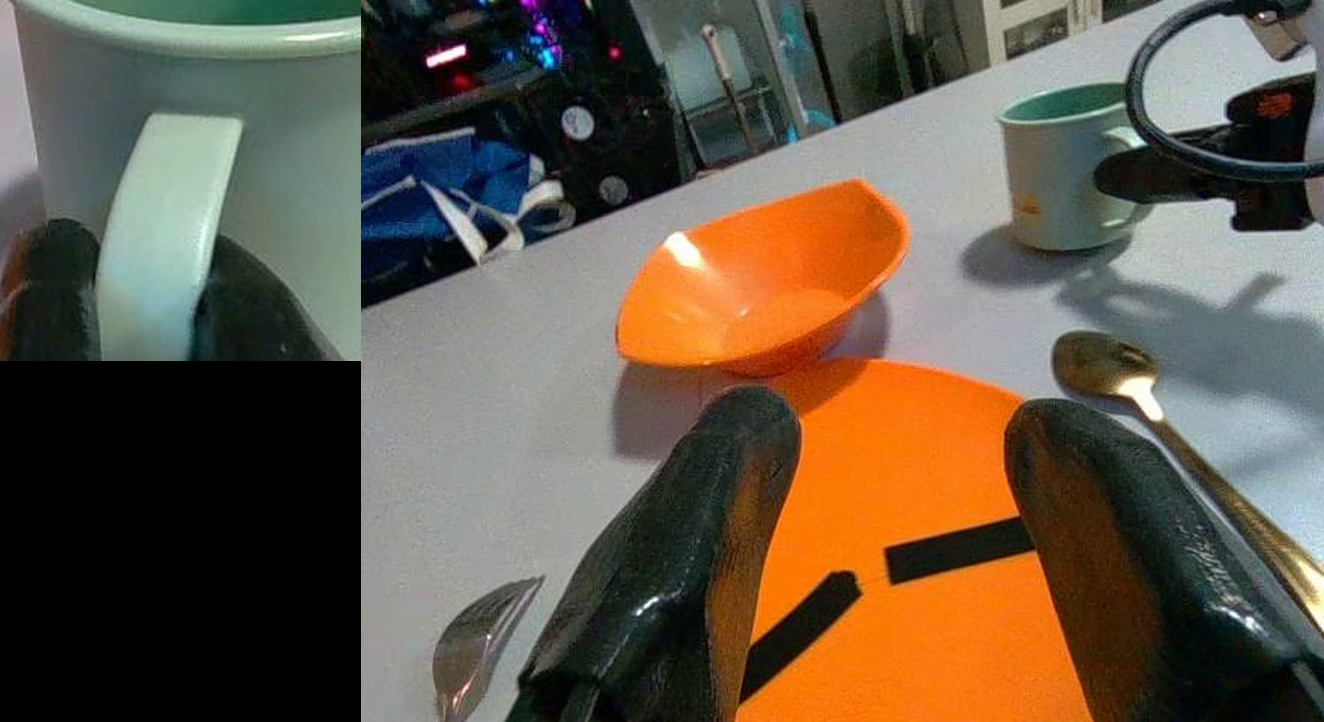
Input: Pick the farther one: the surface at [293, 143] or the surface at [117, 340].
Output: the surface at [293, 143]
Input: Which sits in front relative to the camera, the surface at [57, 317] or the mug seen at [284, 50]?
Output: the surface at [57, 317]
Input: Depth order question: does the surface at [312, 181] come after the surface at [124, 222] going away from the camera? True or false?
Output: true
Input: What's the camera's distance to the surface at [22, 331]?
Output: 6.5 cm
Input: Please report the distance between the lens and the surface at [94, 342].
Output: 6.6 cm
